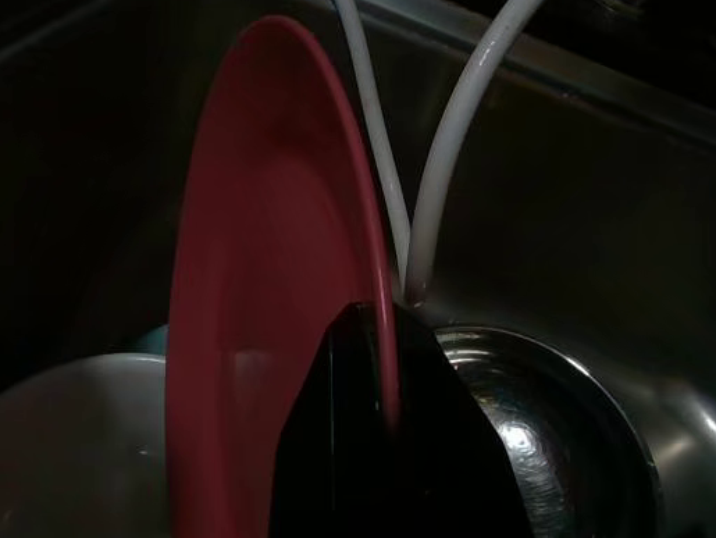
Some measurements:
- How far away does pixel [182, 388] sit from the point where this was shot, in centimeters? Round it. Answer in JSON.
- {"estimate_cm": 23}
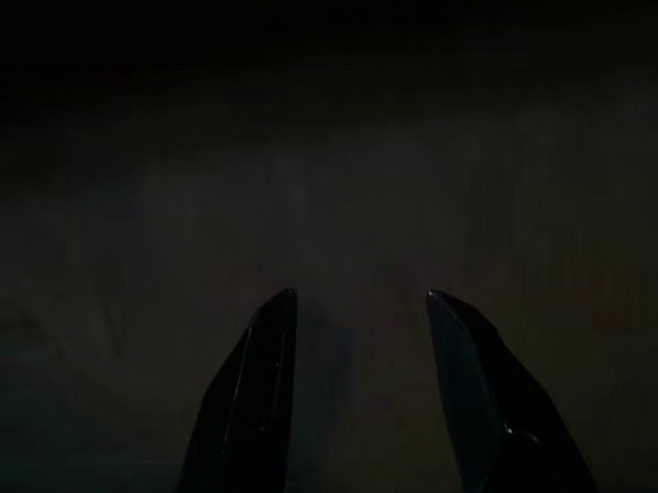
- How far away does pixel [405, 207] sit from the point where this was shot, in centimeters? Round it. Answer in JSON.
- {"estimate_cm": 26}
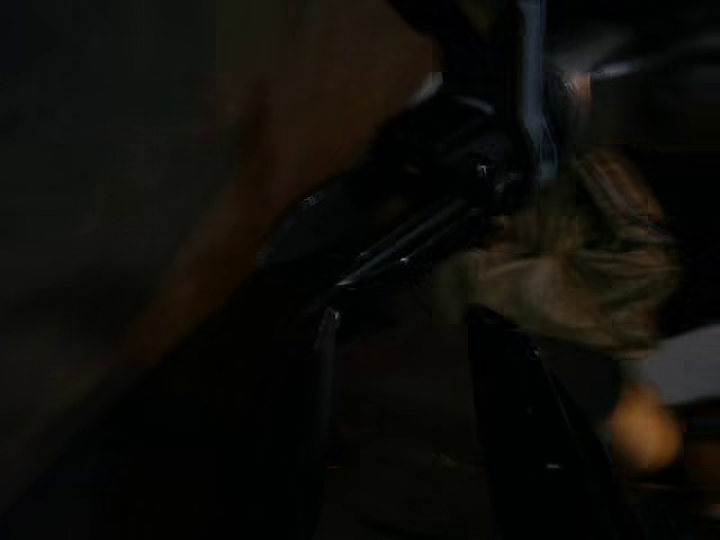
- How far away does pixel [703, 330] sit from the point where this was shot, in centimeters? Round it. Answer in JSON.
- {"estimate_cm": 87}
